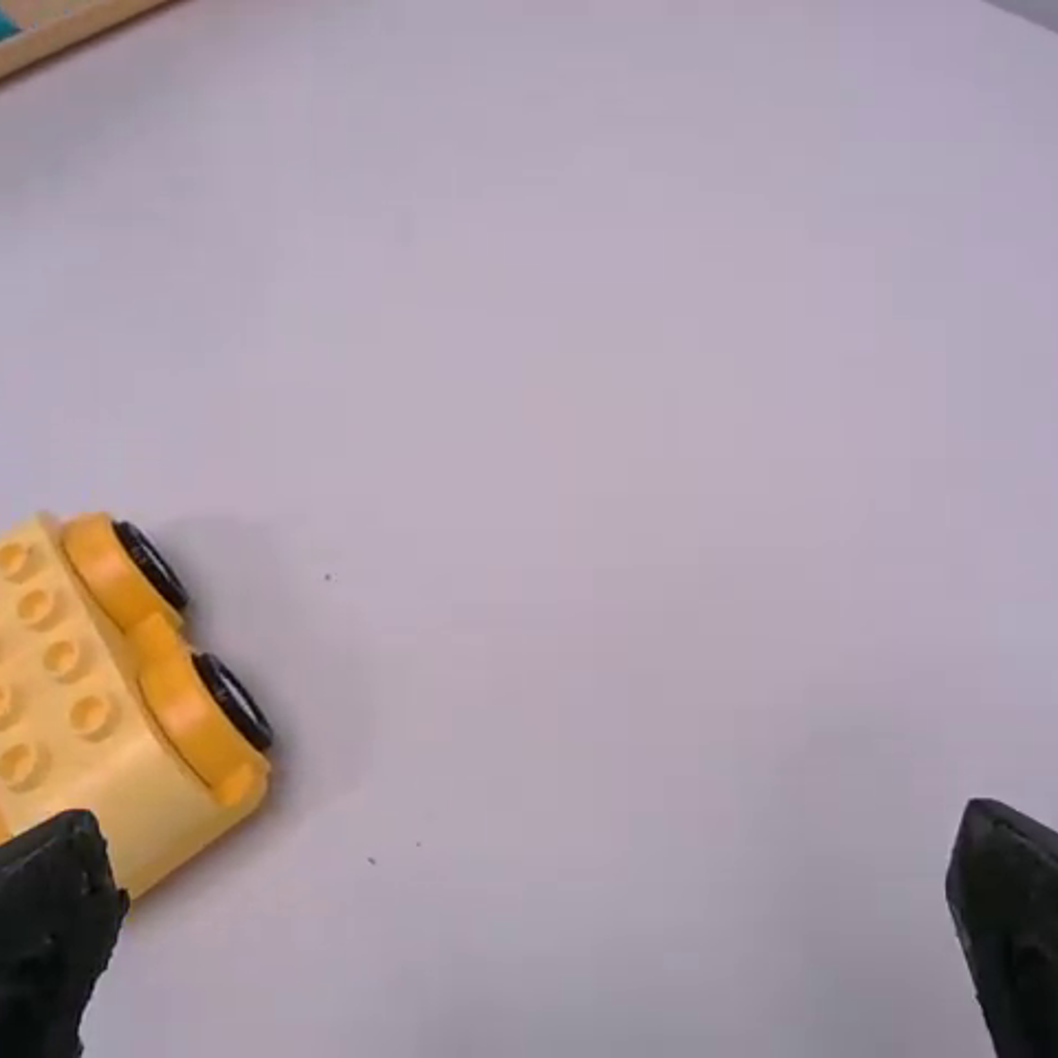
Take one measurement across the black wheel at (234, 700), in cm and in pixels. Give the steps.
Actual size: about 2.7 cm
Edges: (199, 653), (270, 748)
Size in the image = sqrt((270 - 199)^2 + (748 - 653)^2) = 119 px
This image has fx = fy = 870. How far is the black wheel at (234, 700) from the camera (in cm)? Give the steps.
Depth = focal length * actual size / size in the image = 870 * 2.7 / 119 = 19.7 cm
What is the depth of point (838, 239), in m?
0.27
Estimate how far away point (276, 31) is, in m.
0.37
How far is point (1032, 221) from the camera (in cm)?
26.5
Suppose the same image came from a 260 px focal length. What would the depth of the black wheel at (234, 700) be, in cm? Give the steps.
Depth = focal length * actual size / size in the image = 260 * 2.7 / 119 = 5.9 cm
